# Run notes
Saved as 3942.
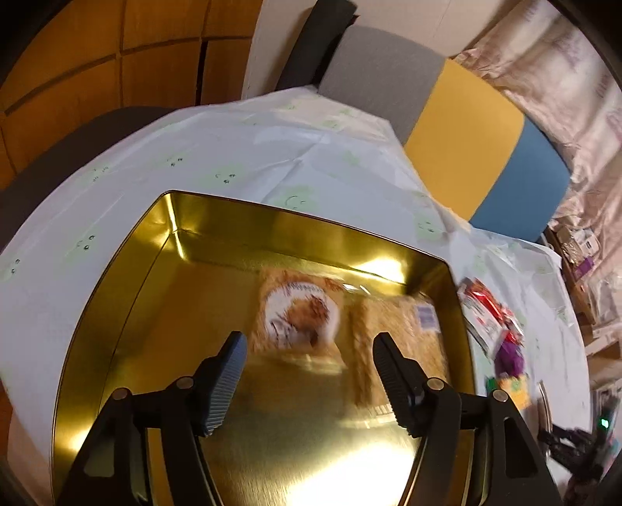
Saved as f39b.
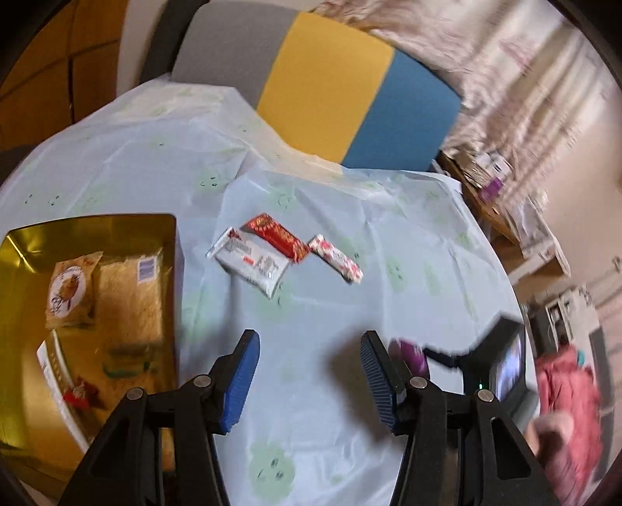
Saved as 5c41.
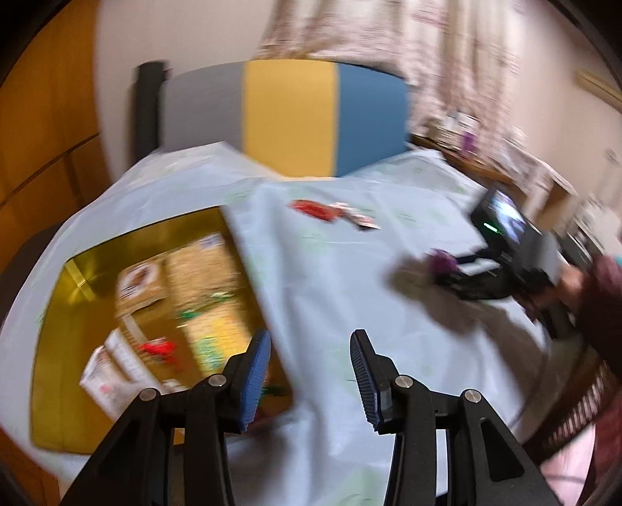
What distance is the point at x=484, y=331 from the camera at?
23.9cm

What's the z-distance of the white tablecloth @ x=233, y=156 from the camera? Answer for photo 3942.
30.0cm

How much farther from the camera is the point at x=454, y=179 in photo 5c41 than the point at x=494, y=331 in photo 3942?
49.2cm

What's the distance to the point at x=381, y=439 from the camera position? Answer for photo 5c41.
15.8cm

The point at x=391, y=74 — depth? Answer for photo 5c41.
79.7cm

